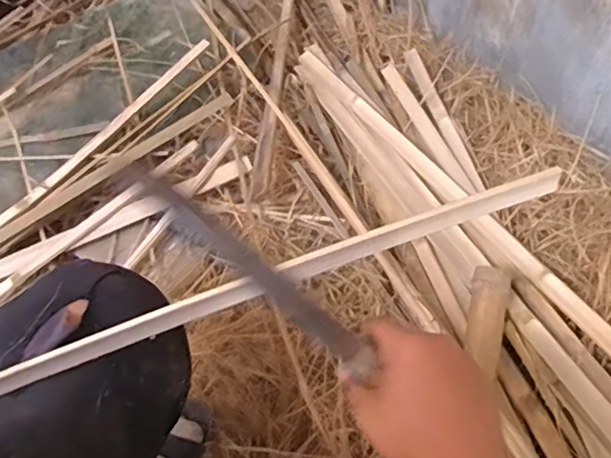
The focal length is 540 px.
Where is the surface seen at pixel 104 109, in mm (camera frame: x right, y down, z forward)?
(-338, -203, 931)

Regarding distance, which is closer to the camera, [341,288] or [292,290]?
[292,290]

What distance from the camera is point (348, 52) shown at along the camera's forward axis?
1016 mm

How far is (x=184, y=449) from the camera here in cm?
74.4

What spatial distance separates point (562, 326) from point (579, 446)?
0.134 metres

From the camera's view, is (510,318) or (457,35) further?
(457,35)

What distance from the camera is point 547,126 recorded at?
2.481ft

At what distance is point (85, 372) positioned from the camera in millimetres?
430

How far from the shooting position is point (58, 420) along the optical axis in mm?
431

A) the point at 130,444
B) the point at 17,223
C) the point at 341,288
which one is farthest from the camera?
the point at 17,223

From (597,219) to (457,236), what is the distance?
0.584 feet

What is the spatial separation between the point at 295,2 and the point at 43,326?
34.25 inches

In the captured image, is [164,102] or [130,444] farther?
[164,102]

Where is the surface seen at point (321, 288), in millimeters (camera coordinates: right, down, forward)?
(24, 83, 759)

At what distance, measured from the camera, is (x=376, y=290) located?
739 mm

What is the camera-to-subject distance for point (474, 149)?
0.837m

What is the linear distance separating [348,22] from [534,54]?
40.1cm

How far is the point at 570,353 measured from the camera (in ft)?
2.014

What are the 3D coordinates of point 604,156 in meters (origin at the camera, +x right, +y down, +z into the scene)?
(0.399, -0.097, 0.698)

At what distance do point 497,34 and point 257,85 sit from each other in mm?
397

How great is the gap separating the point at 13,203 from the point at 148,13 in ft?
1.427

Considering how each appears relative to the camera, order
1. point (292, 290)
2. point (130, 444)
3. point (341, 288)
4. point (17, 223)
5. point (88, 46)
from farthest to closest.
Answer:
1. point (88, 46)
2. point (17, 223)
3. point (341, 288)
4. point (130, 444)
5. point (292, 290)

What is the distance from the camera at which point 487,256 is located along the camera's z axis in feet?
2.355
